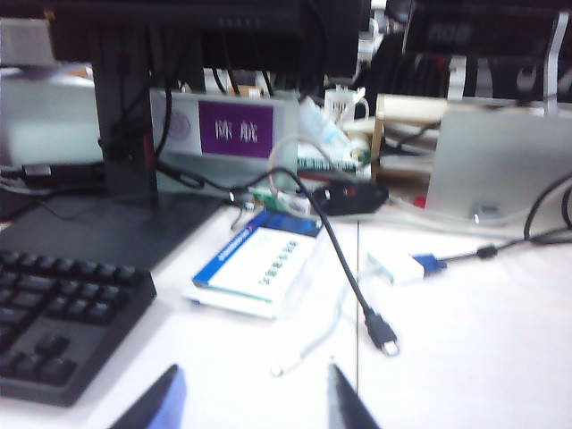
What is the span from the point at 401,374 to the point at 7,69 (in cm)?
68.0

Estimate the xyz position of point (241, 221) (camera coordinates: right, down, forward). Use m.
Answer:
(-0.077, 0.008, 0.601)

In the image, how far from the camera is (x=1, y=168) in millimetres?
632

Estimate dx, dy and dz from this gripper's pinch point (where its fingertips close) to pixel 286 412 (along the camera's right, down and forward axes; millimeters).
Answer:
(4, 110, 210)

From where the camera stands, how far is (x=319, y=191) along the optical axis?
2.011 feet

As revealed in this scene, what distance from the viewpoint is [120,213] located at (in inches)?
23.07

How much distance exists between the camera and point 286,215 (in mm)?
568

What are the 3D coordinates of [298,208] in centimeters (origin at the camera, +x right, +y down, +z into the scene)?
(0.7, -1.0, 60.0)

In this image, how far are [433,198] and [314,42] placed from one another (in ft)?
0.99

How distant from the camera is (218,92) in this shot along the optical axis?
62.0 centimetres

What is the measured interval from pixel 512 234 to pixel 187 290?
1.428 feet

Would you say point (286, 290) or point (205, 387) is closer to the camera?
point (205, 387)

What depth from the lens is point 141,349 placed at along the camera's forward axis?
0.36m

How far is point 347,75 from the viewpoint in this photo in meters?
0.64

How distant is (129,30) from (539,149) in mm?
558

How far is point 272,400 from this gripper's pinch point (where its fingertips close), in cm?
24.3

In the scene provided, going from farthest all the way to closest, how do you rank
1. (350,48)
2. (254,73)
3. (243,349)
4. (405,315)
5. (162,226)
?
(254,73)
(350,48)
(162,226)
(405,315)
(243,349)

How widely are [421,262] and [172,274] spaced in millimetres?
291

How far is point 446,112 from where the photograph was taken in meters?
0.56

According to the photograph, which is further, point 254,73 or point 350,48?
point 254,73

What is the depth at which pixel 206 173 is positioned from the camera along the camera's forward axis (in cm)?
65.6

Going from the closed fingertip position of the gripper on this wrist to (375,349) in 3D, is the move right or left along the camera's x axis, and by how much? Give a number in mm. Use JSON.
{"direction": "right", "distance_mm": 83}

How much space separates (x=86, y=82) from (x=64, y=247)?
277mm

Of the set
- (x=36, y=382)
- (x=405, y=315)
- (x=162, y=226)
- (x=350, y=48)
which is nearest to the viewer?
(x=36, y=382)

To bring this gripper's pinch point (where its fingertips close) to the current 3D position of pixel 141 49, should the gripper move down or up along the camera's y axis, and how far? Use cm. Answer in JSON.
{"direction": "up", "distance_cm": 24.3}

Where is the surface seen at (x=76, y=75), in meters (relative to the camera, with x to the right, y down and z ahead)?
(-0.346, -0.223, 0.650)

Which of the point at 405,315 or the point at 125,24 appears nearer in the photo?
the point at 405,315
